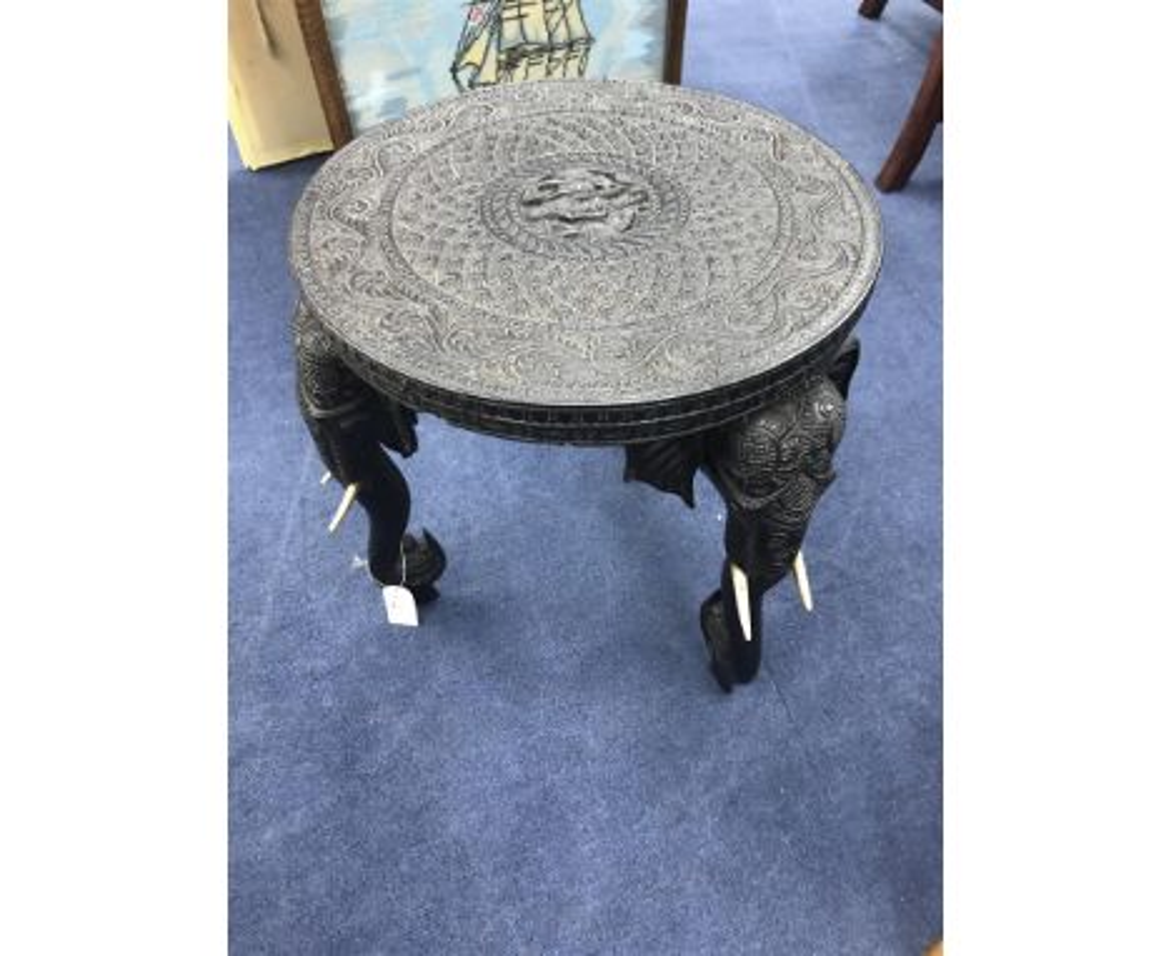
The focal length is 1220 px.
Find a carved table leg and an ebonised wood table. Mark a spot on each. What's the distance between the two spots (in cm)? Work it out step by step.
Carved table leg: pixel (769, 506), depth ≈ 105.9 cm
Ebonised wood table: pixel (591, 306), depth ≈ 101.5 cm
Offset in the image plane ≈ 22.7 cm
Depth offset = 105.9 − 101.5 = 4.4 cm
Distance = √(offset in the image plane² + depth offset²) = √(22.7² + 4.4²) = 23.1 cm
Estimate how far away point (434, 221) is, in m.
1.097
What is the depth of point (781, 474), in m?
1.035
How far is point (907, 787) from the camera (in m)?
1.269
